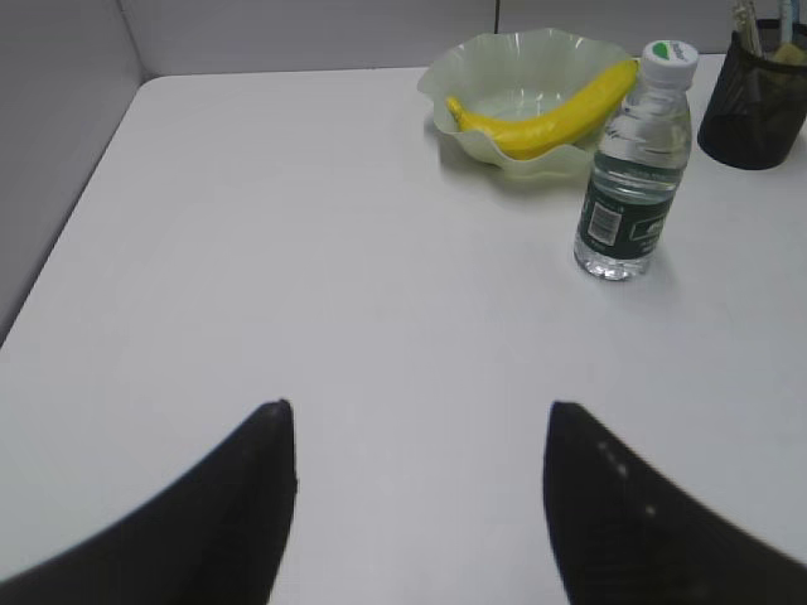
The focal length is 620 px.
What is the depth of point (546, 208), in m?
0.531
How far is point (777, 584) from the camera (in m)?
0.064
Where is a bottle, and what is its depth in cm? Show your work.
Location: (646, 141)
Opposite edges: (597, 276), (682, 43)
Span in pixels = sqrt((682 - 597)^2 + (276 - 43)^2) = 248 px
Real span ≈ 17.1 cm
Distance from the camera = focal length * real span / span in pixels = 620 * 17.1 / 248 = 42.8 cm
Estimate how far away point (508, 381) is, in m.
0.414
